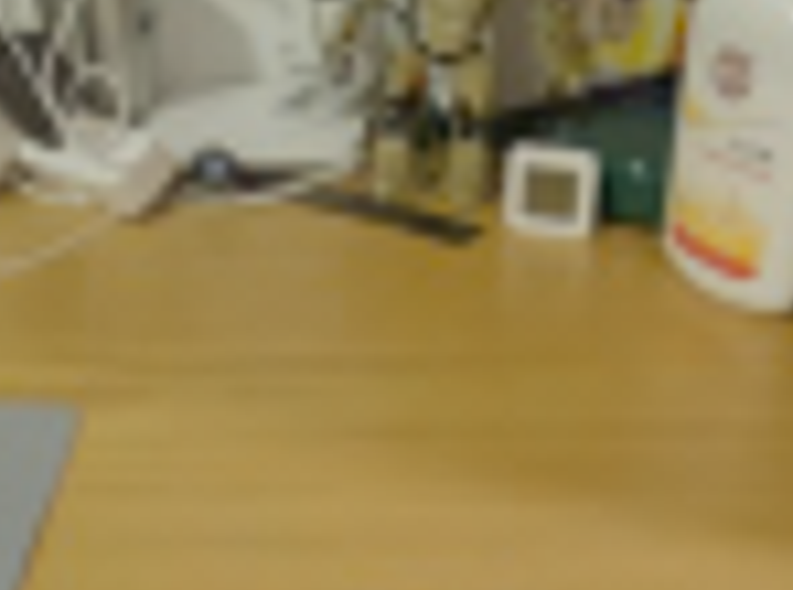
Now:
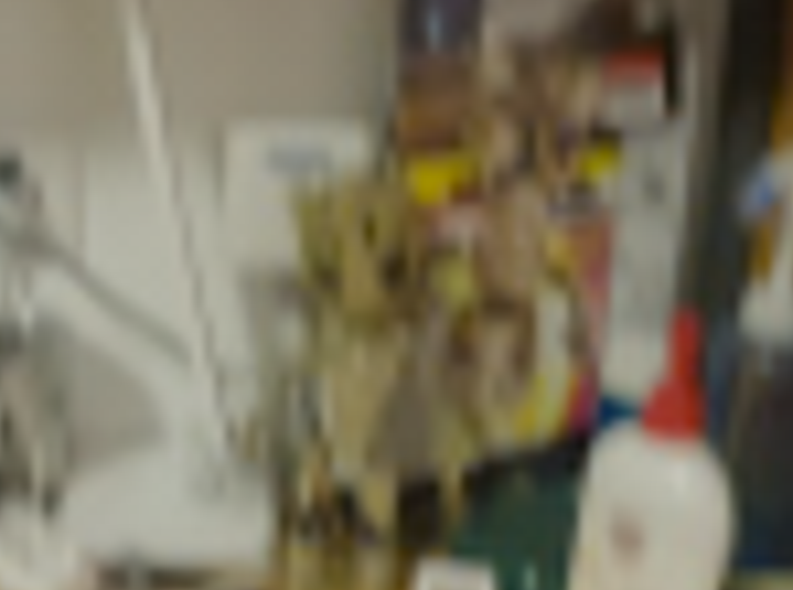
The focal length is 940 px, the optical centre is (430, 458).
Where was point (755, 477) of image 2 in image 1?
out of view
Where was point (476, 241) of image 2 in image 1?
out of view
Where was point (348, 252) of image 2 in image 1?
out of view
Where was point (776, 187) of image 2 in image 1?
out of view
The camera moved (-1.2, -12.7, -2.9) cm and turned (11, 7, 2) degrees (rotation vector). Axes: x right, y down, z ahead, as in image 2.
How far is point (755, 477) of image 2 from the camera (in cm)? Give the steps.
In image 1: out of view, so can't triangulate
Depth by eye ≈ 53.6 cm
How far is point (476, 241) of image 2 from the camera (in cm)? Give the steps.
In image 1: out of view, so can't triangulate
Depth by eye ≈ 57.0 cm
